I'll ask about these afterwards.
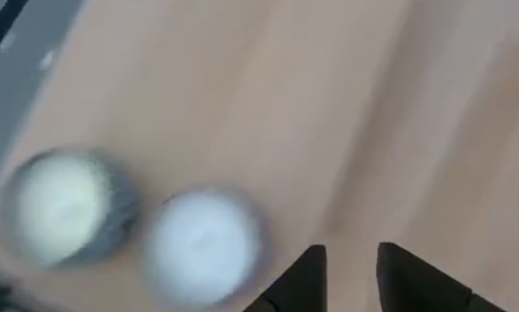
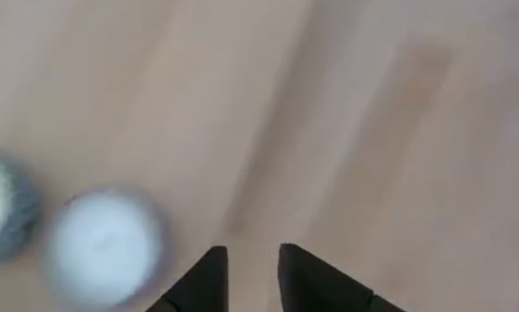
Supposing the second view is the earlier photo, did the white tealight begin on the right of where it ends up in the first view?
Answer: no
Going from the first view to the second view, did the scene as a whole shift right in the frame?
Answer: no
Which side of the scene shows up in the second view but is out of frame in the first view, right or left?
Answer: right
